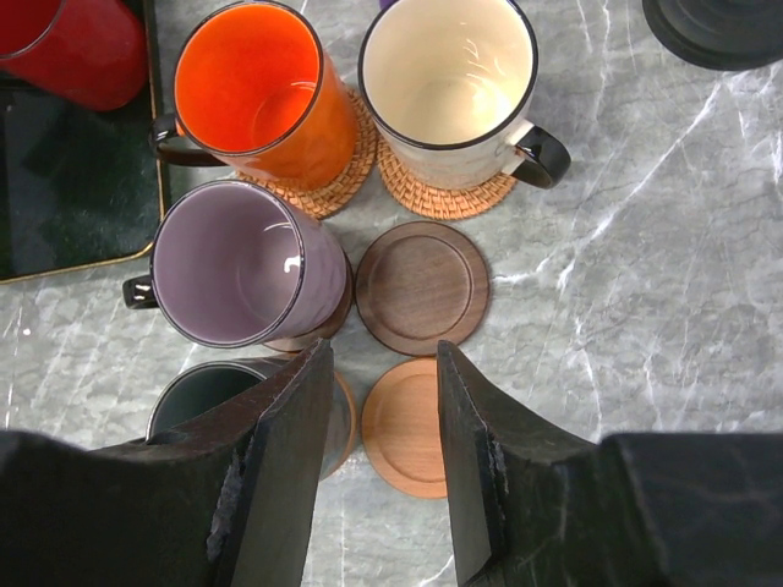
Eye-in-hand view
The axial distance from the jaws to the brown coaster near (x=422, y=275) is 131 millimeters.
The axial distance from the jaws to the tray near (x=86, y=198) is 214 millimeters.
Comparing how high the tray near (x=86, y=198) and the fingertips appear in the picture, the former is higher.
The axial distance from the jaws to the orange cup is 234 millimeters.
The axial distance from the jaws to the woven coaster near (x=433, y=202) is 171 millimeters.
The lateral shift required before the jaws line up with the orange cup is 93 millimeters to the left.
